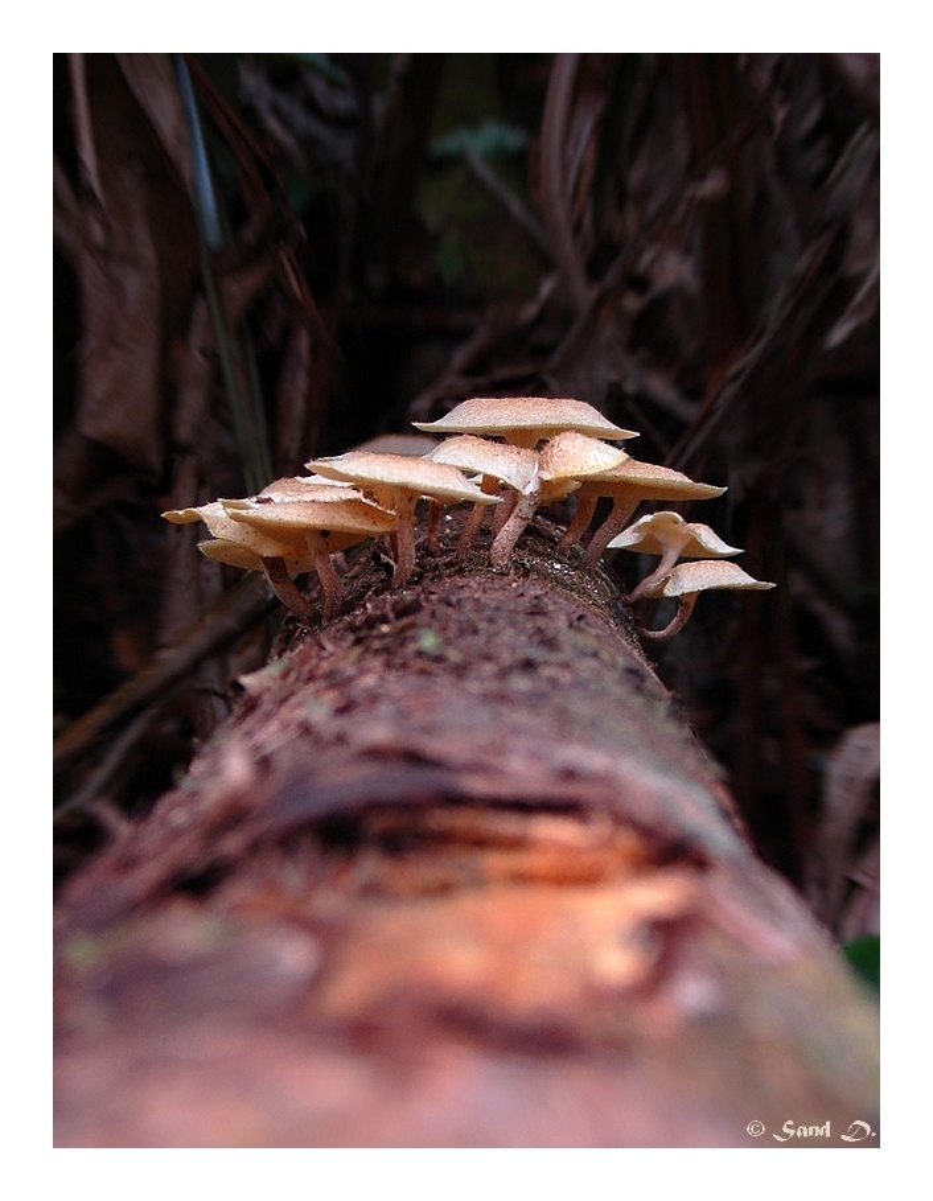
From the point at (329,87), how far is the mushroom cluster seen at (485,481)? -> 13.7 cm.
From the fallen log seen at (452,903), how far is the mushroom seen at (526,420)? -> 11.4 cm.
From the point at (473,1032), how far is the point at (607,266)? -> 26.6 cm.
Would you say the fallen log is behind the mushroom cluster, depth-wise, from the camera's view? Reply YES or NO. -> NO.
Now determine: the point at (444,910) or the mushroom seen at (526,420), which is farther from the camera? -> The mushroom seen at (526,420).
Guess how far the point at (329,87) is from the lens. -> 31.2 cm.
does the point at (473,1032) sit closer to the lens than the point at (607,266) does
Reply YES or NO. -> YES.
